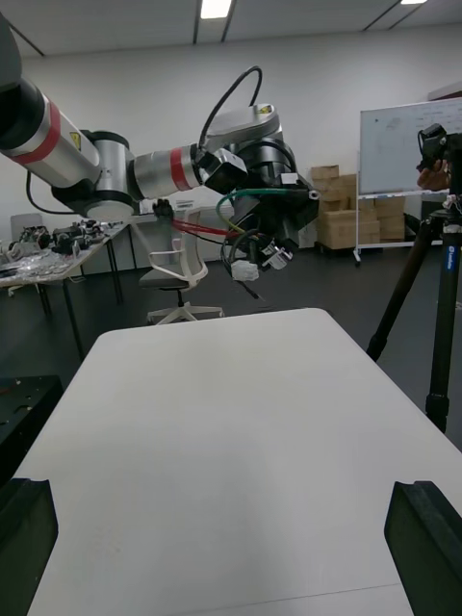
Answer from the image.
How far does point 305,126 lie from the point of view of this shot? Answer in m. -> 4.689 m
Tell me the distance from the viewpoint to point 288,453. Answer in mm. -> 615 mm
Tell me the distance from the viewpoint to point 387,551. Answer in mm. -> 445 mm
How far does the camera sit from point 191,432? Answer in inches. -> 27.2 in
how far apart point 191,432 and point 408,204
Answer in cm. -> 528.5 cm
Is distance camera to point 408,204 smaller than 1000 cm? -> Yes
